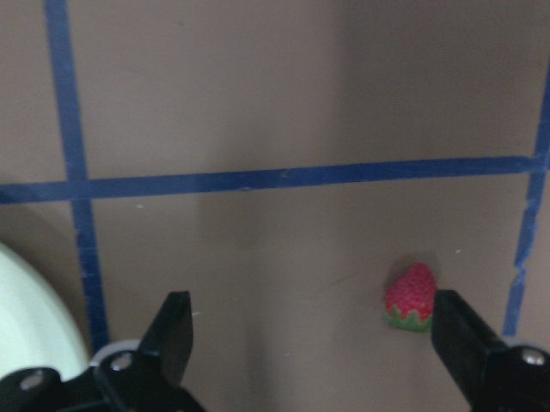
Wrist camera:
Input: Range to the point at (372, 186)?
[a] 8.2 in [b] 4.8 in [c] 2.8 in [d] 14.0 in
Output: a
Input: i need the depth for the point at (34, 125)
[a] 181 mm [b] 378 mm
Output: a
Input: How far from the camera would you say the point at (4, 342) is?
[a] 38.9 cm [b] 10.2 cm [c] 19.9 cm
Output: c
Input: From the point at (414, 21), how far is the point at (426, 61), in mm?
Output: 19 mm
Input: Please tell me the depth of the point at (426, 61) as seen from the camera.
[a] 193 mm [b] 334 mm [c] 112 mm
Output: a
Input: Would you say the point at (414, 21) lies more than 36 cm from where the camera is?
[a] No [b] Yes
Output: a
